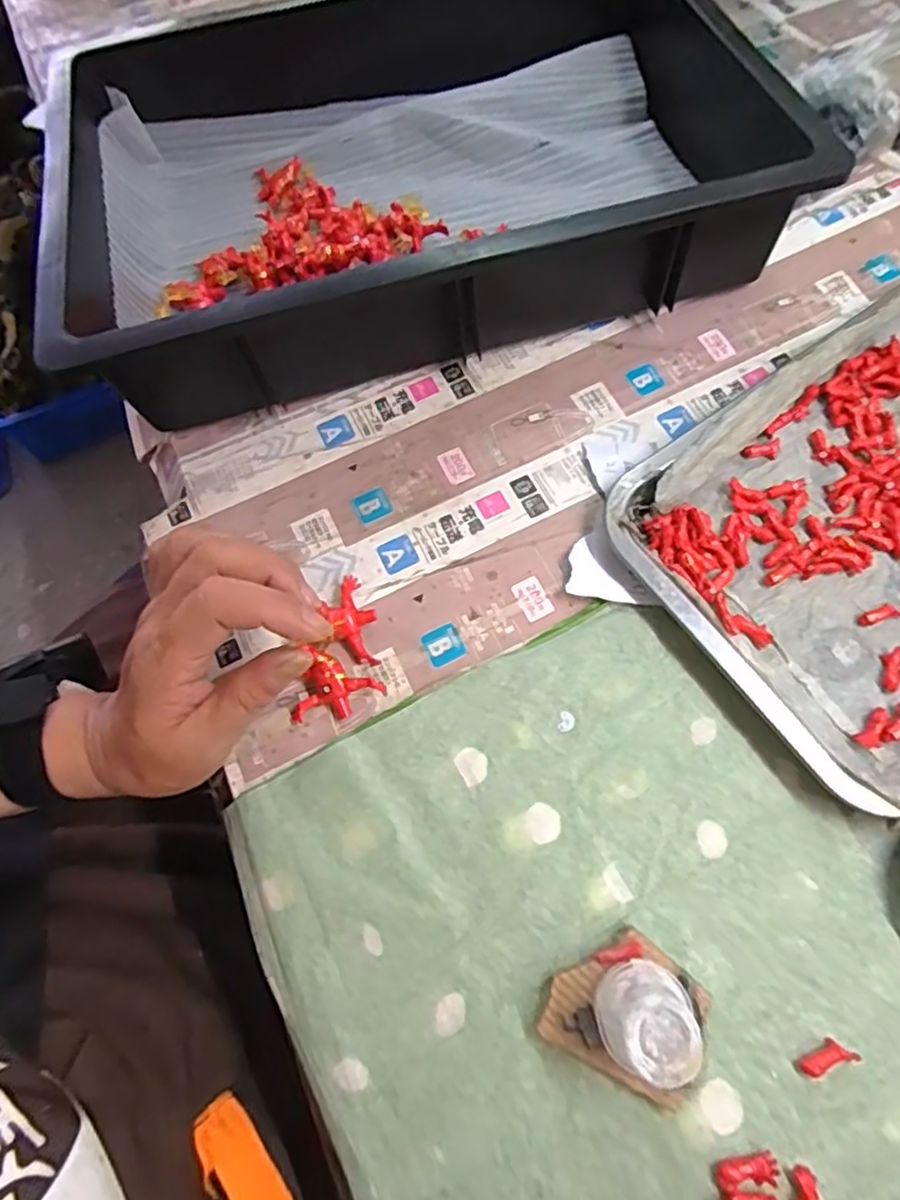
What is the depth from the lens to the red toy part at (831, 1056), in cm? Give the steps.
Opposite edges: (798, 1072), (849, 1048)
Physical size parallel to the image plane ≈ 2.4 cm
Apparent size = sqrt((849 - 798)^2 + (1072 - 1048)^2) = 56 px
Focal length ≈ 660 px
Depth = focal length * physical size / apparent size = 660 * 2.4 / 56 = 28.3 cm
